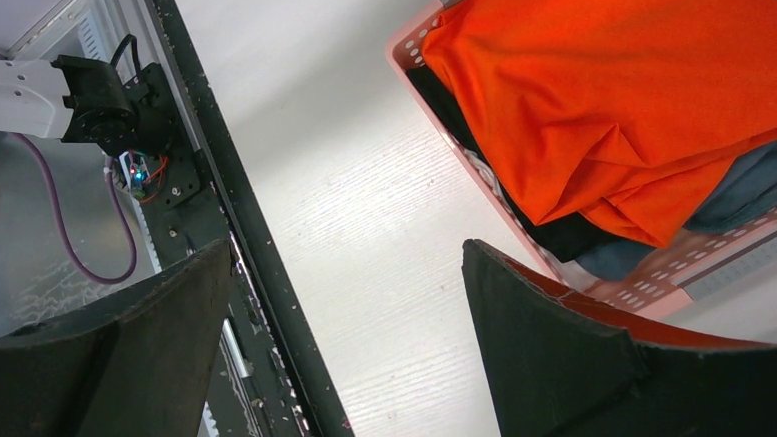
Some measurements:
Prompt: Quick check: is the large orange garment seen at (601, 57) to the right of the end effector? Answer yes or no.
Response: yes

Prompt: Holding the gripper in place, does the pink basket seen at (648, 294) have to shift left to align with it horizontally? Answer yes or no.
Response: yes

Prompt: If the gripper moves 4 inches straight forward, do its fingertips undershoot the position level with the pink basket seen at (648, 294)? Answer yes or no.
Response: no

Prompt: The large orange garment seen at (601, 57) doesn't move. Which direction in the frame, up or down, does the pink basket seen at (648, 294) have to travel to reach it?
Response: up

